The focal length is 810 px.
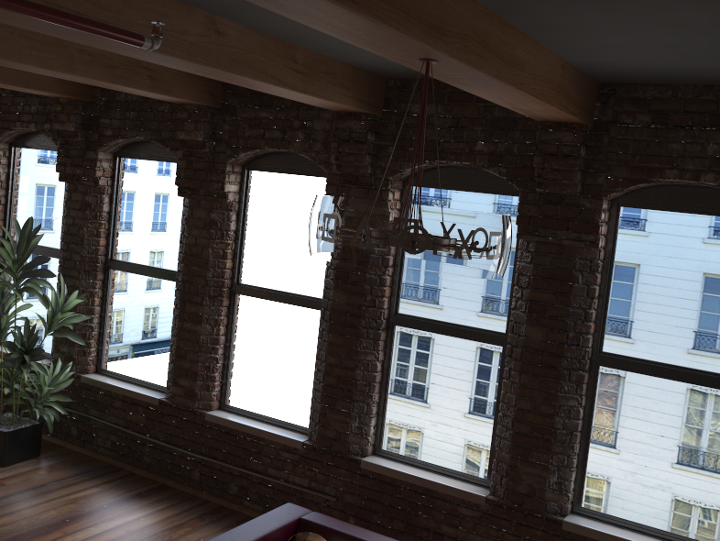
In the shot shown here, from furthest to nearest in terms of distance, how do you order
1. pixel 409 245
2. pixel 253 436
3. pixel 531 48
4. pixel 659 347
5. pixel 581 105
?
pixel 253 436
pixel 659 347
pixel 581 105
pixel 531 48
pixel 409 245

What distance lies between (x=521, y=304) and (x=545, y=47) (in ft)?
5.99

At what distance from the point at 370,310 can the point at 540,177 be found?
1587mm

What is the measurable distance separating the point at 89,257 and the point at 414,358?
3261 millimetres

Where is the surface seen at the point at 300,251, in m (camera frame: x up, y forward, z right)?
(0.15, 6.30, -0.46)

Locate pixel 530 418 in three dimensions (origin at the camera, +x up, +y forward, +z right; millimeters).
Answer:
(-942, 5207, 1089)

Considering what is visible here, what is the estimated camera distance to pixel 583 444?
17.1ft

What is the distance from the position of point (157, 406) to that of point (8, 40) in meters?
3.30

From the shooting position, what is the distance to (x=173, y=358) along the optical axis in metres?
6.75

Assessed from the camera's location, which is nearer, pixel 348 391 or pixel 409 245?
pixel 409 245

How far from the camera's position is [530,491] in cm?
522

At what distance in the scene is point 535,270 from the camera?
5.16 metres

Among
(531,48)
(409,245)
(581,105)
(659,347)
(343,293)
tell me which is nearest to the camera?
(409,245)

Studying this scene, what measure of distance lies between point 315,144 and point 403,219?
320 cm

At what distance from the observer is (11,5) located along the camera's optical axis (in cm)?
242

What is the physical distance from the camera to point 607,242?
5.08 metres

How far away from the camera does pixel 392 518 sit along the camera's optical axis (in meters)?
5.74

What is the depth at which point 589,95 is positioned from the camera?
476 cm

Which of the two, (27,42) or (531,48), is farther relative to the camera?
(27,42)

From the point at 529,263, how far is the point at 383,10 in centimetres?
289

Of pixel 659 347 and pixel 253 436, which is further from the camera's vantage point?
pixel 253 436

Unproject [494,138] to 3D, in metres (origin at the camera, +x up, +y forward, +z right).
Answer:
(0.85, 5.23, 0.87)

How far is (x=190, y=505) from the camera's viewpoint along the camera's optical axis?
642 cm
